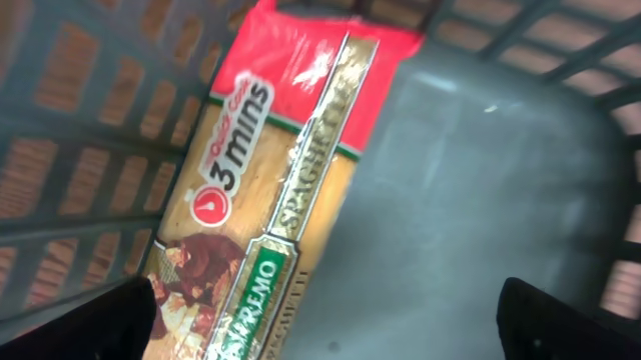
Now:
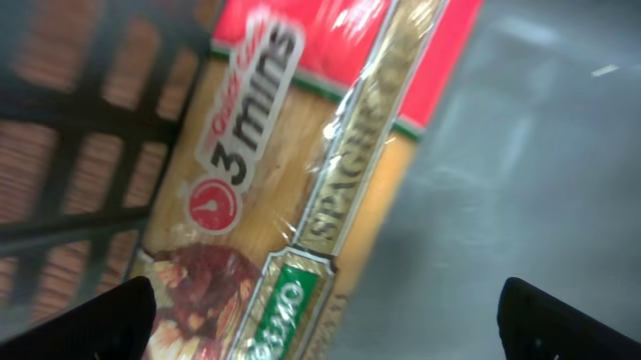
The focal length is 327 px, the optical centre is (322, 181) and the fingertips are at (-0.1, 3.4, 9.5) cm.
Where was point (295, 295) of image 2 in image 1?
[269, 269]
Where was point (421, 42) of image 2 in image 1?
[352, 93]
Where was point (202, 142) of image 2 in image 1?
[203, 161]
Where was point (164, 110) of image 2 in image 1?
[174, 139]
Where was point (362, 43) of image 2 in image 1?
[312, 95]
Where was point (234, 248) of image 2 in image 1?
[226, 236]
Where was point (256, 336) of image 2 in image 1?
[241, 302]
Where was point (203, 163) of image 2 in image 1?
[204, 176]
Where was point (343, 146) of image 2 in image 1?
[301, 163]
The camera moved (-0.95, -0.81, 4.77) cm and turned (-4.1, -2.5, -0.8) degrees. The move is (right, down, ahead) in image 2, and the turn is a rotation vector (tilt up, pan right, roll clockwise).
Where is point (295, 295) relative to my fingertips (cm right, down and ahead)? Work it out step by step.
In image 1: (269, 269)
Lens distortion: small
Corrected for the turn = (269, 269) rotated by (4.1, 2.5, 0.8) degrees = (283, 243)
Shift in y = 243 - 295 = -52 px
Pixels from centre = 243 - 181 = 62 px
Depth = (focal length × move down - pixels from centre × move ahead) / shift = (327 × (-0.81) - 62 × 4.77) / (-52) = (-264.87 - 295.74) / (-52) = -560.61 / (-52) = 10.8 cm
Right of the camera = (x - centre x) × depth / focal length = (295 - 322) × 10.8 / 327 = -0.9 cm
Down from the camera = (y - centre y) × depth / focal length = (295 - 181) × 10.8 / 327 = 3.8 cm
Offset = (right, down, depth) - fingertips = (-0.9, 3.8, 10.8) - (-0.1, 3.4, 9.5) = (-0.8, 0.4, 1.3) cm
Would closing now pinch that exact spot? maybe
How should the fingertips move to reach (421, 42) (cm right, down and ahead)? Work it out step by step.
In image 1: (352, 93)
Lens distortion: small
Corrected for the turn = (352, 93) rotated by (4.1, 2.5, 0.8) degrees = (369, 67)
Shift in x = 369 - 421 = -52 px
Pixels from centre = 369 - 322 = 47 px
Depth = (focal length × move right - pixels from centre × move ahead) / shift = (327 × (-0.95) - 47 × 4.77) / (-52) = (-310.65 - 224.19) / (-52) = -534.84 / (-52) = 10.3 cm
Right of the camera = (x - centre x) × depth / focal length = (421 - 322) × 10.3 / 327 = 3.1 cm
Down from the camera = (y - centre y) × depth / focal length = (42 - 181) × 10.3 / 327 = -4.4 cm
Offset = (right, down, depth) - fingertips = (3.1, -4.4, 10.3) - (-0.1, 3.4, 9.5) = (3.2, -7.8, 0.8) cm
Would closing now pinch that exact spot? no
